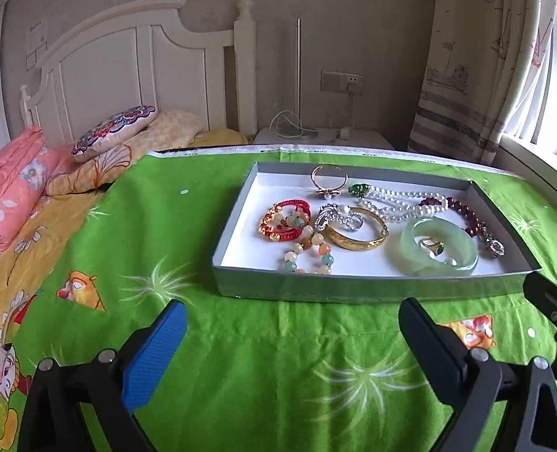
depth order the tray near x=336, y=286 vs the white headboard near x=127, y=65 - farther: The white headboard
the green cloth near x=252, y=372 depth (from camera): 13.6 centimeters
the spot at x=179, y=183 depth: 32.7 centimeters
